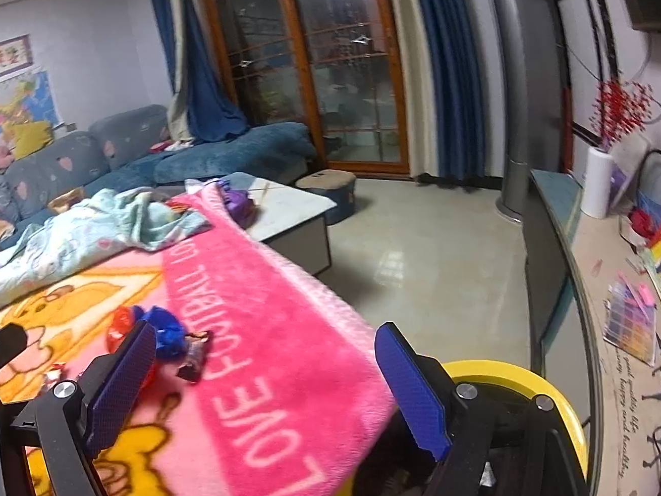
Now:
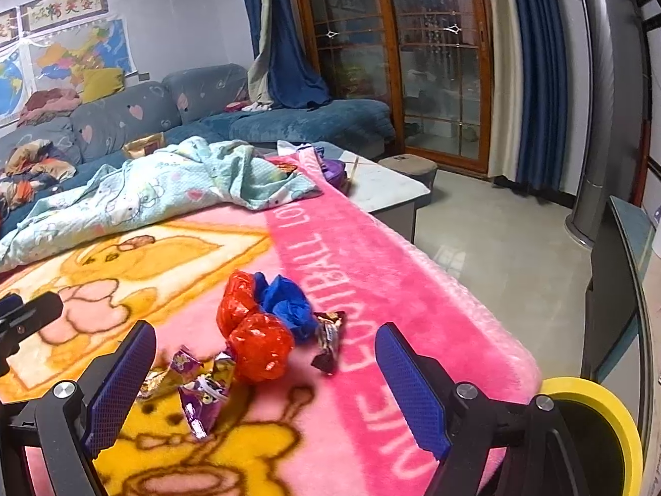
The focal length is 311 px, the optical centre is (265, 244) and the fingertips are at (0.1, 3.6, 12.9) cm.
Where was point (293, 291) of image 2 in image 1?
[167, 317]
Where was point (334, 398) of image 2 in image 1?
[196, 402]
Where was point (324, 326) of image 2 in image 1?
[190, 344]
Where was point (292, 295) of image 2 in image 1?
[165, 321]
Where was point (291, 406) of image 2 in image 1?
[163, 410]
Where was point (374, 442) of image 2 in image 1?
[227, 436]
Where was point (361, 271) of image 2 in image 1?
[233, 292]
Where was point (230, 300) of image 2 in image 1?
[110, 330]
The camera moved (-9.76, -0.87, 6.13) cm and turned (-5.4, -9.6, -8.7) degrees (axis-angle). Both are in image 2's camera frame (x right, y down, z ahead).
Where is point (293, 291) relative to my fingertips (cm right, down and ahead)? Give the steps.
Match in image 1: (167, 317)
Lens distortion: too large to triangulate
Depth: about 32.2 cm
Right of the camera = (x - centre x) * depth / focal length = (293 - 265) * 32.2 / 311 = 2.9 cm
Down from the camera = (y - centre y) * depth / focal length = (291 - 244) * 32.2 / 311 = 4.9 cm
Offset = (right, down, depth) - fingertips = (2.9, 4.9, 32.2) - (0.1, 3.6, 12.9) = (2.8, 1.3, 19.3) cm
Between the fingers? no
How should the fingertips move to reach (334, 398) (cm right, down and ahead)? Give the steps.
Match in image 1: (196, 402)
Lens distortion: too large to triangulate
Depth: about 23.0 cm
Right of the camera: about 5.8 cm
Down from the camera: about 12.8 cm
Offset = (right, down, depth) - fingertips = (5.8, 12.8, 23.0) - (0.1, 3.6, 12.9) = (5.7, 9.2, 10.1) cm
Between the fingers? no
